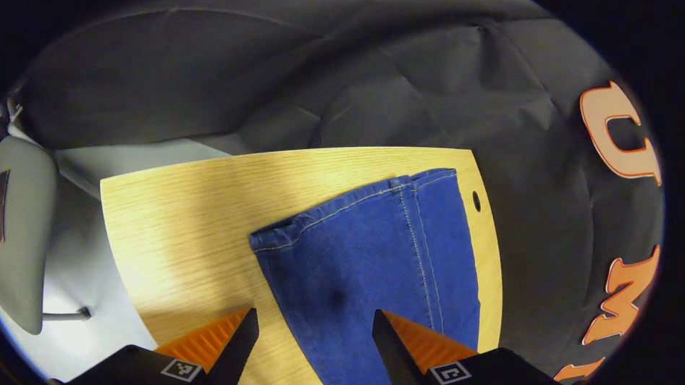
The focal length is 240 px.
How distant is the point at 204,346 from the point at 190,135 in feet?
3.324

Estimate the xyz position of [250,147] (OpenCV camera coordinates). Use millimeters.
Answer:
(-392, -230, 939)

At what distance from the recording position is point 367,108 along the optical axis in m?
0.733

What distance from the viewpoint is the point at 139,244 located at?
0.108 meters

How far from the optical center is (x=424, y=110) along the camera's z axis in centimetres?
68.7

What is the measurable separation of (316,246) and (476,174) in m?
0.637

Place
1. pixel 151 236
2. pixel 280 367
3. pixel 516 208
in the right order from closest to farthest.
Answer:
pixel 151 236 < pixel 280 367 < pixel 516 208

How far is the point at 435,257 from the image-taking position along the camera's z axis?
321 mm

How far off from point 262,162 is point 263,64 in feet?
1.577

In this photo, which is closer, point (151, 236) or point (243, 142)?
point (151, 236)

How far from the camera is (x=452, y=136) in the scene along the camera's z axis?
2.323ft

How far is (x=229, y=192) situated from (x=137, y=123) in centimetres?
70.3

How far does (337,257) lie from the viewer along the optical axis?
208mm

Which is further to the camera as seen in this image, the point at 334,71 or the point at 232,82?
the point at 334,71

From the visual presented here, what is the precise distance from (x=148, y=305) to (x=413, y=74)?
0.804 m

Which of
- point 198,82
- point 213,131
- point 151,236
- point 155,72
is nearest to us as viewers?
point 151,236

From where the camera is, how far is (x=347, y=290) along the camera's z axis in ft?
0.664

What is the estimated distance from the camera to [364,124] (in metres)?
0.777

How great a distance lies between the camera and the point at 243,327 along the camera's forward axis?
0.352ft

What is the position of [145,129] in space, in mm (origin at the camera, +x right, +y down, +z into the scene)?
(-655, -277, 554)

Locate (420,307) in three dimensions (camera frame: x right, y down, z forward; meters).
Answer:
(0.111, 0.172, 0.266)

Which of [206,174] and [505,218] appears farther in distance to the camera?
[505,218]

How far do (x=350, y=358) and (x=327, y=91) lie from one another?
77.3cm
